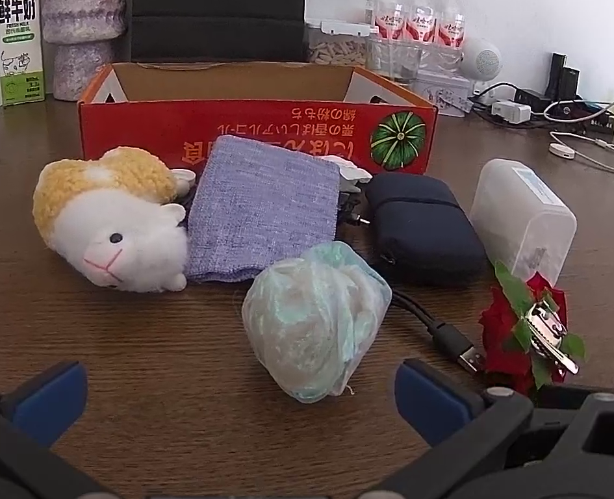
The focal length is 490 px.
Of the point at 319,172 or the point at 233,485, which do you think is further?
the point at 319,172

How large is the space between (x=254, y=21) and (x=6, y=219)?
478 millimetres

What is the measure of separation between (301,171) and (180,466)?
9.06 inches

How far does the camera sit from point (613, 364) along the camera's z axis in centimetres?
25.0

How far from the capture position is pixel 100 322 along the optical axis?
0.788 ft

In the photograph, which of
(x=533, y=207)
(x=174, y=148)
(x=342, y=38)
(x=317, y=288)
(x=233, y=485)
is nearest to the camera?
(x=233, y=485)

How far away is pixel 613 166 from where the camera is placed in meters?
0.642

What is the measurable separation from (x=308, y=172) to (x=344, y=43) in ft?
1.412

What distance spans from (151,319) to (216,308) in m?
0.037

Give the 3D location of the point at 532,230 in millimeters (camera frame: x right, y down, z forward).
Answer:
(141, -11, 279)

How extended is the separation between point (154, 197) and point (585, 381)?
0.955ft

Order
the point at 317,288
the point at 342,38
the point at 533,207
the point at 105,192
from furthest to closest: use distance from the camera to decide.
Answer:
the point at 342,38 → the point at 533,207 → the point at 105,192 → the point at 317,288

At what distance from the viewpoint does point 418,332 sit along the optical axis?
26.2cm

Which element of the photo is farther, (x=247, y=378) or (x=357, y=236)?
(x=357, y=236)

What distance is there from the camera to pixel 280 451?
0.188m

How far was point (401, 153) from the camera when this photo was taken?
45.5cm

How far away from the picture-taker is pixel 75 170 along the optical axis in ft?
0.877

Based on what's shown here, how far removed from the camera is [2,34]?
57.8 centimetres

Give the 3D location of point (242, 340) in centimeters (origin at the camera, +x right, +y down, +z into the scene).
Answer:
(-3.2, 4.6, 24.4)

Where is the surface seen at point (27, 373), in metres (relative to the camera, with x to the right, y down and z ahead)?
(-0.133, 0.061, 0.201)

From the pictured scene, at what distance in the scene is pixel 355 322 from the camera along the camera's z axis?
0.197 metres

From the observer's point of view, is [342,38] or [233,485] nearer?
[233,485]

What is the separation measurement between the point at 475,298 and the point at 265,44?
0.527 meters
